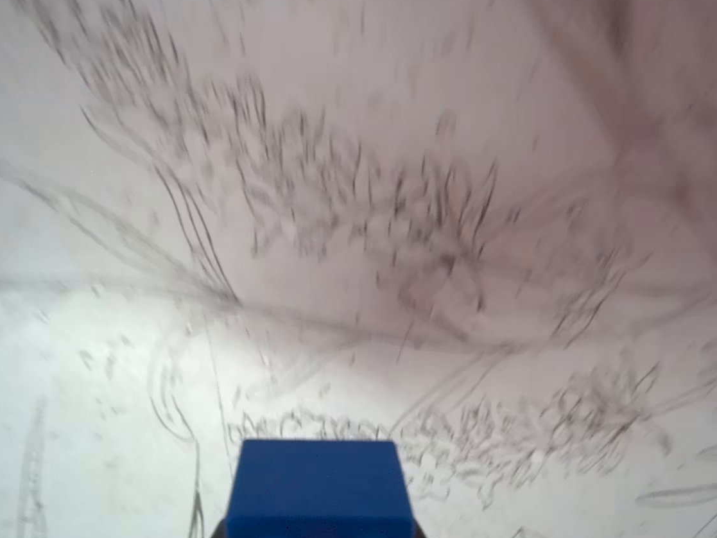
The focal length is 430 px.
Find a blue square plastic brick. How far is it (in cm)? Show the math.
Position in the image: (320, 524)
Opposite edges: (225, 522), (414, 522)
Apparent span = 414 − 225 = 189 px
True span ≈ 3.2 cm
Depth = focal length × true span ÷ apparent span = 430 × 3.2 ÷ 189 = 7.3 cm
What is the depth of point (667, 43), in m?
0.137
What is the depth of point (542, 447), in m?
0.167
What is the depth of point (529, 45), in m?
0.134
